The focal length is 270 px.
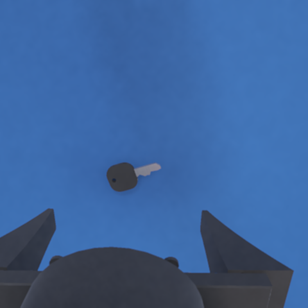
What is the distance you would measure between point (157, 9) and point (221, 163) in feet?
0.409

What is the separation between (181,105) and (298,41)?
0.091m

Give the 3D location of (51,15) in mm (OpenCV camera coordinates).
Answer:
(-71, -95, 181)

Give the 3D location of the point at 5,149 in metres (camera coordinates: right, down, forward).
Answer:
(-0.122, -0.003, 0.217)

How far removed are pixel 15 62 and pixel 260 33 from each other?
0.577 ft

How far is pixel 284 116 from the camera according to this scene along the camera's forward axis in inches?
8.16

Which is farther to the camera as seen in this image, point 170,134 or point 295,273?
point 295,273

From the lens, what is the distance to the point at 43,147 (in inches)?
8.51

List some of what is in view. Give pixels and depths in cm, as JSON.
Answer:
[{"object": "key", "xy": [128, 175], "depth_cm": 22.1}]

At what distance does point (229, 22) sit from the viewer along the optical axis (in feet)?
0.603

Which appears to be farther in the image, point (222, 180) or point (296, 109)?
point (222, 180)

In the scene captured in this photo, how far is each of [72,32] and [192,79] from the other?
0.300ft

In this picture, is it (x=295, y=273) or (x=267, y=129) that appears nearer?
(x=267, y=129)

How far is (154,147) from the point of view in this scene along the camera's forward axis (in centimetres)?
21.6

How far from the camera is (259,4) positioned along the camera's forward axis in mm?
180

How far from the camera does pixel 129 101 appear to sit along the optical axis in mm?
203

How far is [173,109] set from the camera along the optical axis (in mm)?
205

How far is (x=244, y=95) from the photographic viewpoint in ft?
0.661
